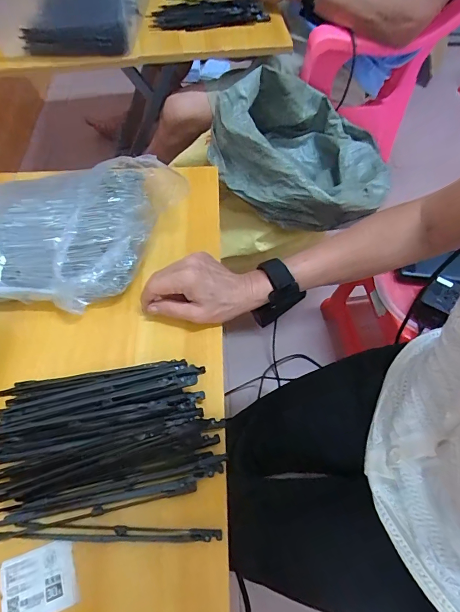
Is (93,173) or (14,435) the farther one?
(93,173)

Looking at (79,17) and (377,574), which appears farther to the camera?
(79,17)

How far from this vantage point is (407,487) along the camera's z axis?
1.188 feet

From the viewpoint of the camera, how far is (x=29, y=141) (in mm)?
1394

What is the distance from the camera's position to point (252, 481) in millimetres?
498

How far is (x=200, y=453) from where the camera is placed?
346 mm

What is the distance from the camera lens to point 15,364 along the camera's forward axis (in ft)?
1.312

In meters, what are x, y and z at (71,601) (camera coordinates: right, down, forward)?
(-0.127, 0.236, 0.299)

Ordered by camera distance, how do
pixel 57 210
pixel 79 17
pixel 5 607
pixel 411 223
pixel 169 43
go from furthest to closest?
pixel 169 43 → pixel 79 17 → pixel 57 210 → pixel 411 223 → pixel 5 607

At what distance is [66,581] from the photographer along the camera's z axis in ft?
1.004

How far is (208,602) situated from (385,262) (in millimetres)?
354

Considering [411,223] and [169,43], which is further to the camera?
[169,43]

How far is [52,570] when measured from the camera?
309mm

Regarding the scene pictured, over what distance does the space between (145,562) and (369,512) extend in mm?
271

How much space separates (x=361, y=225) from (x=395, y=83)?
28.63 inches

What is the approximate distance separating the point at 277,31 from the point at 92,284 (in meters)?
0.735

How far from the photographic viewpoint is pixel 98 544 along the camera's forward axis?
0.318 metres

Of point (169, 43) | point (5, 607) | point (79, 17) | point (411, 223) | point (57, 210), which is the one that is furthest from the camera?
point (169, 43)

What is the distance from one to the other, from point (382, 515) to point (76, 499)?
0.310m

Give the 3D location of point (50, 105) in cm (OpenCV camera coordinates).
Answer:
(-63.9, -71.5, 133.6)

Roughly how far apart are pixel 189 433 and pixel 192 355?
84 millimetres

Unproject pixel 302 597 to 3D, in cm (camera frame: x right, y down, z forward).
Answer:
(8.1, 32.6, 41.9)

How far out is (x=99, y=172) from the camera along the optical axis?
0.485 m
